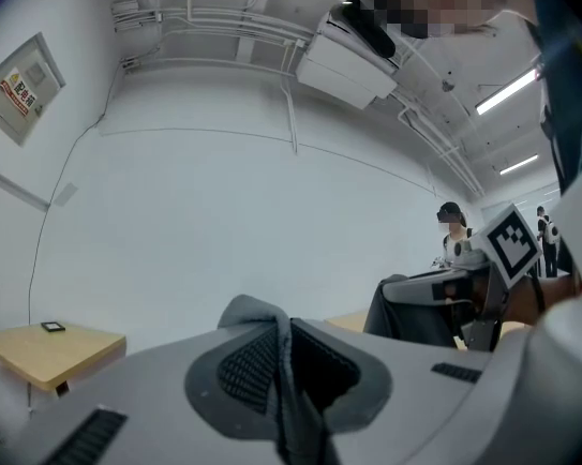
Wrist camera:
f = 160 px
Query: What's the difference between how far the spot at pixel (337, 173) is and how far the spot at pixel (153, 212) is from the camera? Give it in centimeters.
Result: around 60.5 centimeters
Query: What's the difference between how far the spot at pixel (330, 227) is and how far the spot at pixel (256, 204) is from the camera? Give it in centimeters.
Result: around 17.8 centimeters
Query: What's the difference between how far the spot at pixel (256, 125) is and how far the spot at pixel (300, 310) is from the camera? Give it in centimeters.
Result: around 21.4 centimeters
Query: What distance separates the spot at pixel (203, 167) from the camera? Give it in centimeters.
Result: around 95.6 centimeters
